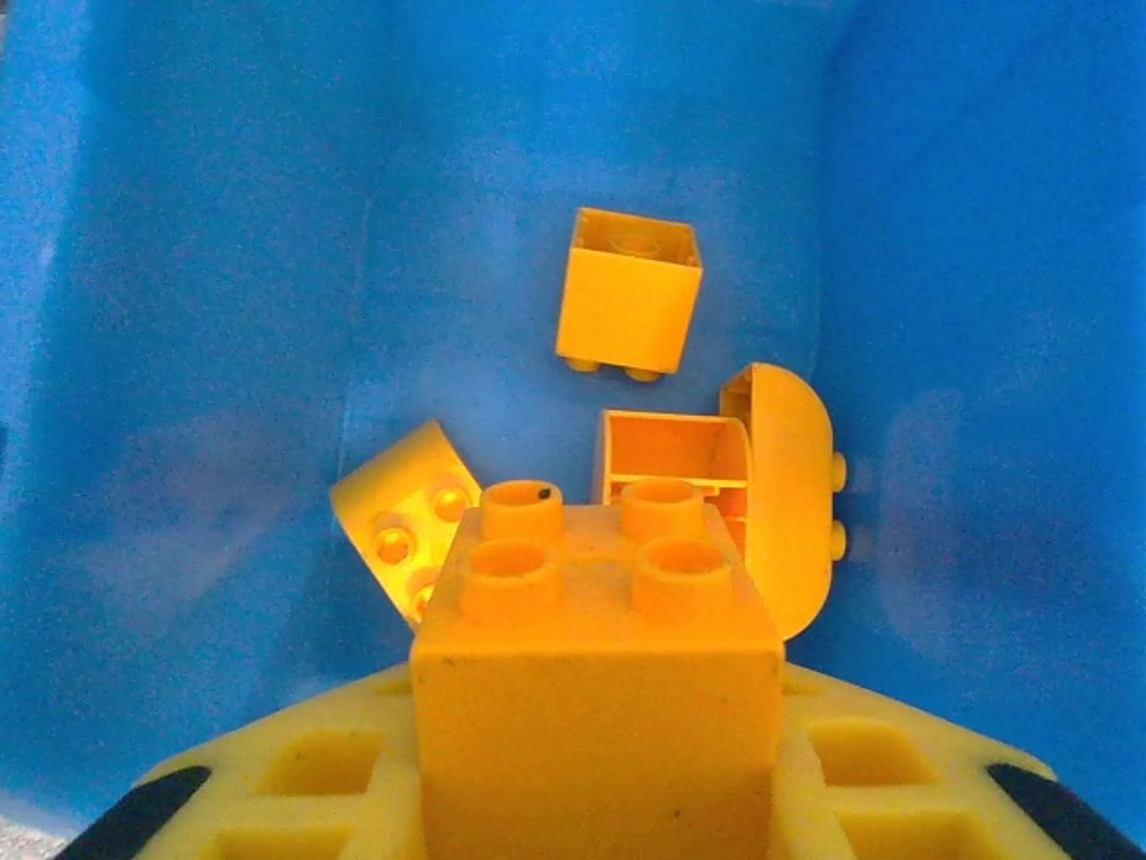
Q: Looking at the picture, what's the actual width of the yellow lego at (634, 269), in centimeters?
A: About 3.1cm
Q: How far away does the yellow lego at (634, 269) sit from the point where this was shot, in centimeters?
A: About 16.4cm
